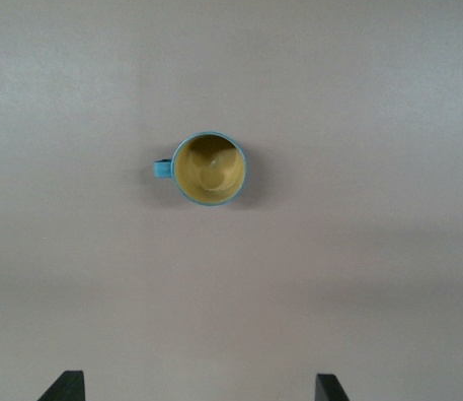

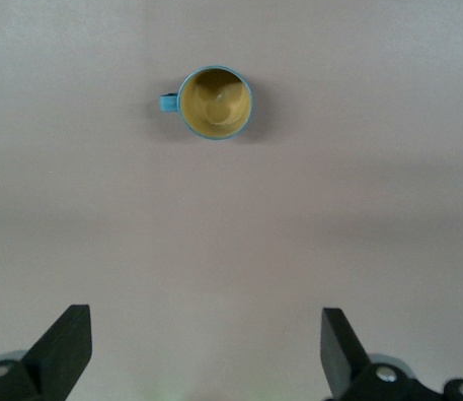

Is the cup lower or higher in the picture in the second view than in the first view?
Higher
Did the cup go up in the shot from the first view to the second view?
Yes
